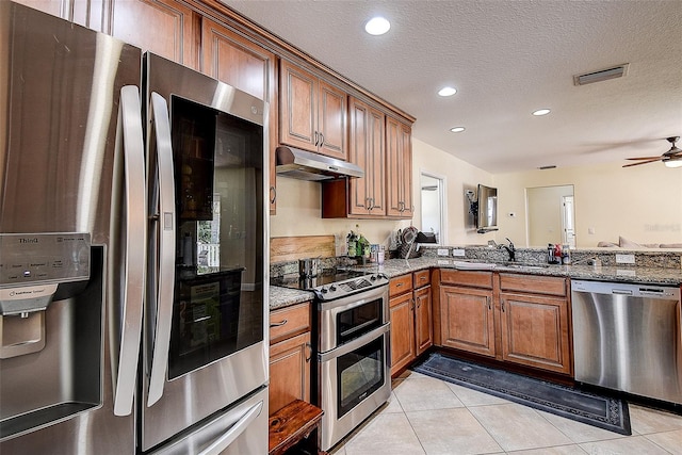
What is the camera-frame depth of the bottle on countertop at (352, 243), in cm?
312.5
